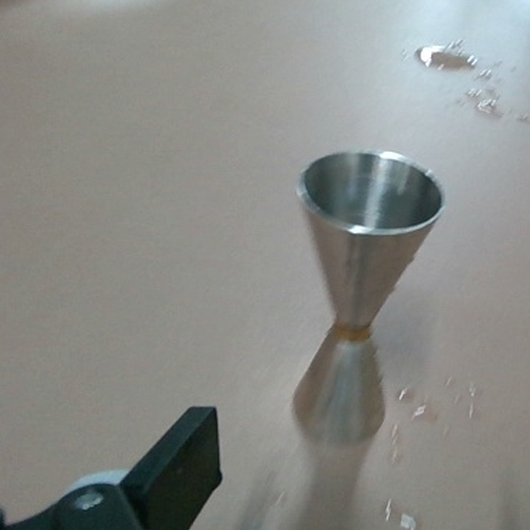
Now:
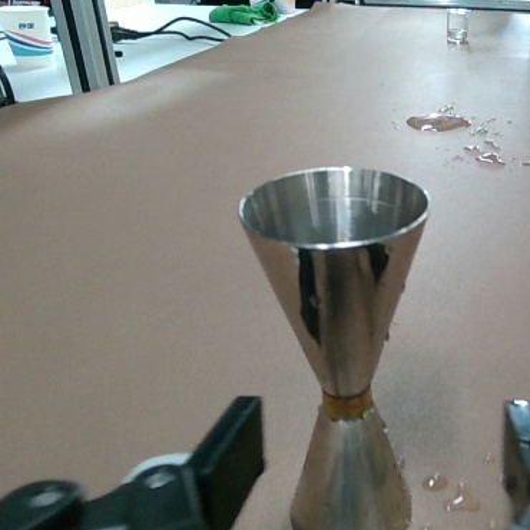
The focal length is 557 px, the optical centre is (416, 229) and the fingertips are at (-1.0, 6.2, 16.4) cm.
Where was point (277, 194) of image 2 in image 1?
[326, 171]
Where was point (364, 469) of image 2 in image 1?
[356, 381]
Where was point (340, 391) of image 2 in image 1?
[349, 324]
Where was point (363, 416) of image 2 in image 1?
[362, 343]
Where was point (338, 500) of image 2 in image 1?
[332, 400]
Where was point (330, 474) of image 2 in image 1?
[328, 381]
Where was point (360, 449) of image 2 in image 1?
[356, 367]
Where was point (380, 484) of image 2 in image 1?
[366, 394]
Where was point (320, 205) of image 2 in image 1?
[357, 180]
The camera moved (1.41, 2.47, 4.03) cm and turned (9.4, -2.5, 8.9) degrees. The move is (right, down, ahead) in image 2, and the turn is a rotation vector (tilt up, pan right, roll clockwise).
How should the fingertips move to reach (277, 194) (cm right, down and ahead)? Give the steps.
In image 1: (326, 171)
Lens distortion: small
Corrected for the turn = (326, 171) rotated by (-9.4, 2.5, -8.9) degrees = (350, 275)
Shift in y = 275 - 194 = 81 px
Pixels from centre = 275 - 229 = 46 px
Depth = (focal length * move down - pixels from centre * move ahead) / shift = (557 * 2.47 - 46 * 4.03) / 81 = (1375.79 - 185.38) / 81 = 1190.41 / 81 = 14.7 cm
Right of the camera = (x - centre x) * depth / focal length = (277 - 416) * 14.7 / 557 = -3.7 cm
Down from the camera = (y - centre y) * depth / focal length = (194 - 229) * 14.7 / 557 = -0.9 cm
From the fingertips = (right, down, depth) - fingertips = (-3.7, -0.9, 14.7) - (-1.0, 6.2, 16.4) = (-2.7, -7.1, -1.7) cm
Between the fingers? no
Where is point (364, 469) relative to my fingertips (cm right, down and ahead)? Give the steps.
In image 1: (356, 381)
Lens distortion: small
Corrected for the turn = (356, 381) rotated by (-9.4, 2.5, -8.9) degrees = (410, 490)
Shift in x = 410 - 364 = 46 px
Pixels from centre = 410 - 416 = -6 px
Depth = (focal length * move right - pixels from centre * move ahead) / shift = (557 * 1.41 - (-6) * 4.03) / 46 = (785.37 - (-24.18)) / 46 = 809.55 / 46 = 17.6 cm
Right of the camera = (x - centre x) * depth / focal length = (364 - 416) * 17.6 / 557 = -1.6 cm
Down from the camera = (y - centre y) * depth / focal length = (469 - 229) * 17.6 / 557 = 7.6 cm
From the fingertips = (right, down, depth) - fingertips = (-1.6, 7.6, 17.6) - (-1.0, 6.2, 16.4) = (-0.6, 1.4, 1.2) cm
Between the fingers? maybe
